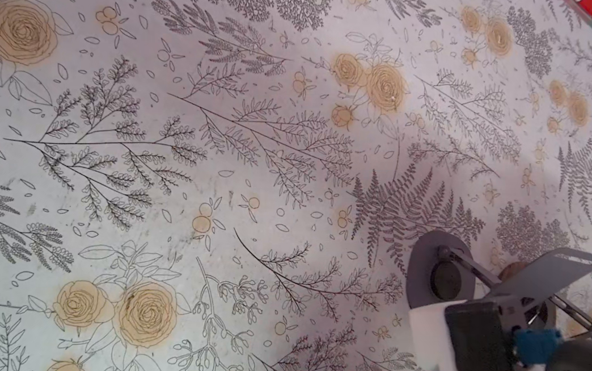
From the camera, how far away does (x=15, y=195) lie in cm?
21.8

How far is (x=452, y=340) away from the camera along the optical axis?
0.182 meters

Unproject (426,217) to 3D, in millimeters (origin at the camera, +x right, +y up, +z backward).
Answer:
(119, -29, -359)

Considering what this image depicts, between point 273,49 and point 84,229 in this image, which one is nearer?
point 84,229

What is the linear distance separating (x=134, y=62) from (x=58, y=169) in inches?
3.26

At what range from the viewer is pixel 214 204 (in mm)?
271

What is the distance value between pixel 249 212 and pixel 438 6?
0.281m

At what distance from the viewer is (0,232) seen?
0.212 meters

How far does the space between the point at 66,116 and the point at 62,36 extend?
0.049 m

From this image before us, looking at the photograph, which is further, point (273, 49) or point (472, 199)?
point (472, 199)

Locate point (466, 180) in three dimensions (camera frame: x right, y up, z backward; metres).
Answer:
(0.168, 0.003, -0.388)

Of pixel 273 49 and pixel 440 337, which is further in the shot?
pixel 273 49

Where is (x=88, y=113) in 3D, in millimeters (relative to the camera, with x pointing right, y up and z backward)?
(-136, 43, -241)

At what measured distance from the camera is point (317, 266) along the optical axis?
11.92 inches

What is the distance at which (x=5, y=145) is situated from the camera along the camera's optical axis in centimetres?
21.9

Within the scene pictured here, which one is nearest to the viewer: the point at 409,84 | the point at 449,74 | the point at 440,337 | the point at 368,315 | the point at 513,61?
the point at 440,337

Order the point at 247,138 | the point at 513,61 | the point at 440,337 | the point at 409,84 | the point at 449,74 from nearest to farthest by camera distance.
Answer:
the point at 440,337, the point at 247,138, the point at 409,84, the point at 449,74, the point at 513,61

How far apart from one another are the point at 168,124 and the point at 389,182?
0.638 feet

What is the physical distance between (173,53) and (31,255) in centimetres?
15.4

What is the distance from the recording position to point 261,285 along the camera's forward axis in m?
0.280

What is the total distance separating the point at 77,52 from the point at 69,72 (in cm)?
1.4

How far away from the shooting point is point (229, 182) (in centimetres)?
27.8

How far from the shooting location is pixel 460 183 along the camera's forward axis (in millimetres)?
383
